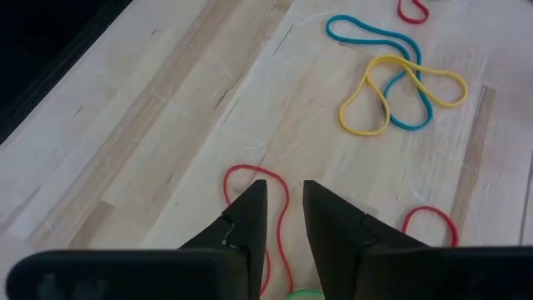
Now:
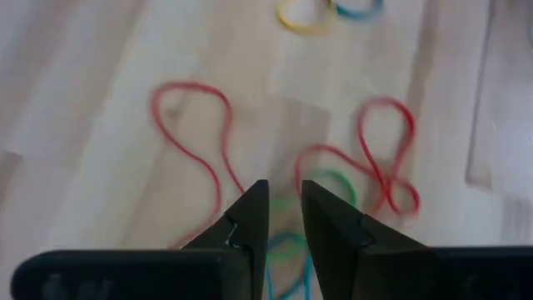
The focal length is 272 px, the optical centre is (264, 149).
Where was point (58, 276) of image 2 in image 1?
on the gripper
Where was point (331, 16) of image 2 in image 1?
[385, 124]
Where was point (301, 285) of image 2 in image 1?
out of view
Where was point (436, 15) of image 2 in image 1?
[484, 134]
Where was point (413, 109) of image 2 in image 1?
[458, 220]
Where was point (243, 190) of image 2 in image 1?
[291, 272]
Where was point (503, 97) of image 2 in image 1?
out of view
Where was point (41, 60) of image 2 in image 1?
[143, 131]
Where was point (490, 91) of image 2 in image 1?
out of view
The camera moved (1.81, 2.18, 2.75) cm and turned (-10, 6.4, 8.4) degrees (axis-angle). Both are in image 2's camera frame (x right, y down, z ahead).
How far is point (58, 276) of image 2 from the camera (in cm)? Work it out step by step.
Same point in image 1: it moves with the camera, so can't triangulate
Depth ≈ 3.3 cm
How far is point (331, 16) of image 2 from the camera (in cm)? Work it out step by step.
Same point in image 1: (385, 124)
Lens distortion: small
With the camera's turn undone = (385, 124) rotated by (10, -6.4, -8.4) degrees = (346, 62)
Parallax in y = 62 − 16 = 46 px
Pixels from centre = 62 − 149 = -87 px
Depth = (focal length × move down − pixels from centre × move ahead) / parallax = (272 × 2.18 − (-87) × 2.75) / 46 = (592.96 − (-239.25)) / 46 = 832.21 / 46 = 18.1 cm
